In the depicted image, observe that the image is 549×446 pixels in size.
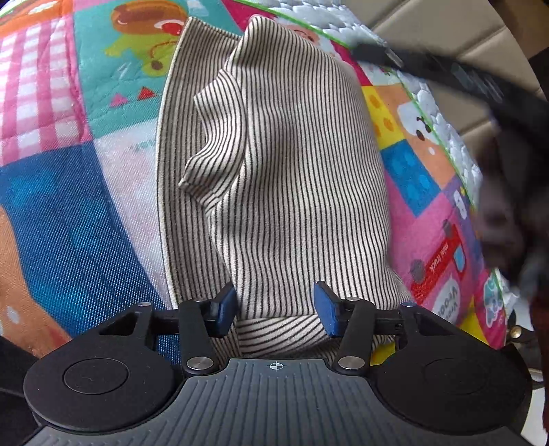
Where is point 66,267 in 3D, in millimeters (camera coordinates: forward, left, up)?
(107, 116, -23)

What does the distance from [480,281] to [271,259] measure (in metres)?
0.447

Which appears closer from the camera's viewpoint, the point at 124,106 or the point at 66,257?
the point at 66,257

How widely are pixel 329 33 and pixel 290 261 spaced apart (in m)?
0.421

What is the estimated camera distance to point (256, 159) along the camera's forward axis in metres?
0.160

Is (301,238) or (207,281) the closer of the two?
(207,281)

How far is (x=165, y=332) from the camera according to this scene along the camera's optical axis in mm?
88

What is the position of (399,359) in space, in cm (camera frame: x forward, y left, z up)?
(5.9, -3.5, -3.7)

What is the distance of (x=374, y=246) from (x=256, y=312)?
0.336ft

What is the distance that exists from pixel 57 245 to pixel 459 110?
790 mm

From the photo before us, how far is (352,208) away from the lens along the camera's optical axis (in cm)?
19.1

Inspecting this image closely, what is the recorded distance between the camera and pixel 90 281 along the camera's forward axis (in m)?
0.115

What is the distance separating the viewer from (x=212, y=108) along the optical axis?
17.5 cm

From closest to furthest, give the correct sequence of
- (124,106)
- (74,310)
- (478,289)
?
(74,310), (124,106), (478,289)

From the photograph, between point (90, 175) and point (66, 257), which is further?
point (90, 175)

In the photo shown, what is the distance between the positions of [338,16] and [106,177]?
55.0 cm

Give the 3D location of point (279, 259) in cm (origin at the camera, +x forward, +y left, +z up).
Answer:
(16.2, -0.2, -2.1)

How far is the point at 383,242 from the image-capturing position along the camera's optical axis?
192mm

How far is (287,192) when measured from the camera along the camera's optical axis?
174mm

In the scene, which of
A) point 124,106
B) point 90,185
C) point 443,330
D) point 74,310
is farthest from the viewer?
point 124,106

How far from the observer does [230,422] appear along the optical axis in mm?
42

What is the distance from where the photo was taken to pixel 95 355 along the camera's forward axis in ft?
0.176

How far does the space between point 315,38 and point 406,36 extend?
349 millimetres
